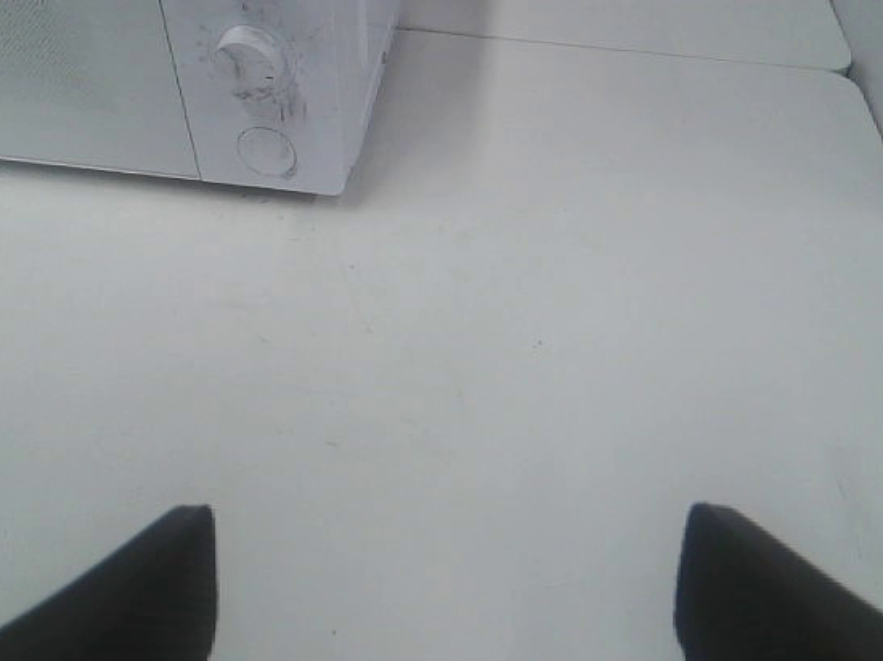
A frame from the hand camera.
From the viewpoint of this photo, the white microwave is 44.5 centimeters away.
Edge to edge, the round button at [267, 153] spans 3.5 centimeters.
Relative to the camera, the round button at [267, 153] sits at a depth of 49.6 centimeters.
